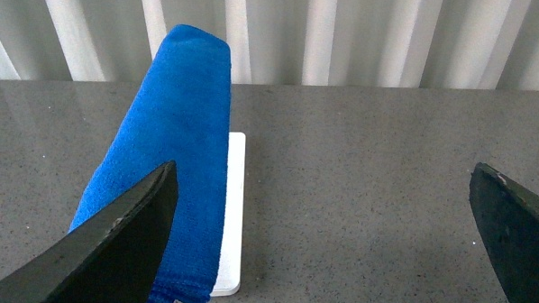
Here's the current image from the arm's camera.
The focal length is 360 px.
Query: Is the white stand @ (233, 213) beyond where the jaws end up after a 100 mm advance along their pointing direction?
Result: yes
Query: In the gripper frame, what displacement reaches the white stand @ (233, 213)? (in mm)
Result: 73 mm left, 259 mm down, 225 mm forward
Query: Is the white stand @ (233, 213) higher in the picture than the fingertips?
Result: no
